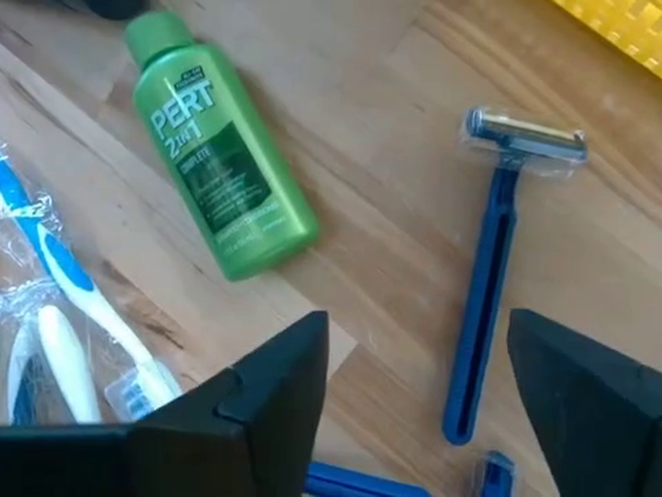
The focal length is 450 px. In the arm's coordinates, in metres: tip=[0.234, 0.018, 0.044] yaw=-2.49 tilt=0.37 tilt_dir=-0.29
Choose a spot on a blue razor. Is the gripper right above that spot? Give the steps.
Blue razor: pixel (494, 282)
Where the gripper would land: (446, 294)
Gap right in the picture ≈ 0.016 m
Gap up in the picture ≈ 0.005 m
Picture right, in the arm's axes = (cos(yaw), sin(yaw)) = (cos(-2.49), sin(-2.49)) = (-0.795, -0.606)
Picture up, in the arm's axes = (-sin(yaw), cos(yaw)) = (0.606, -0.795)
Move = gap right · picture right + gap up · picture up = 0.016 · (-0.795, -0.606) + 0.005 · (0.606, -0.795) = (-0.010, -0.014) m
Goal = tip + move = (0.234, 0.018) + (-0.010, -0.014) = (0.224, 0.004) m
Distance to move = √((-0.010)² + (-0.014)²) = 0.017 m
Lined up (within 0.02 m)? 0.017 < 0.02, so yes
